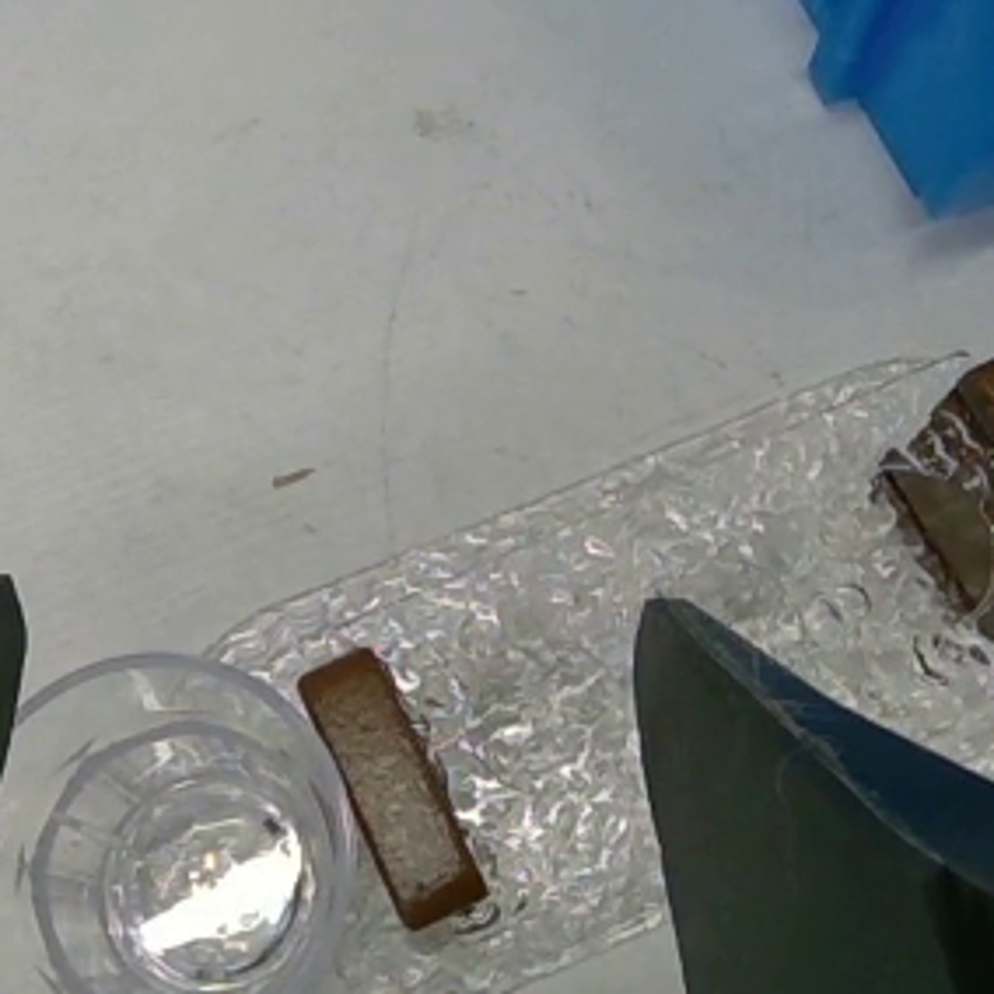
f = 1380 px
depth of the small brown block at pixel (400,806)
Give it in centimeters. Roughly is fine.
28 cm or so.
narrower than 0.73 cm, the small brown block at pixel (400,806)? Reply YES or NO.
NO
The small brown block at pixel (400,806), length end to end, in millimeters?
Around 57 mm, longest side.
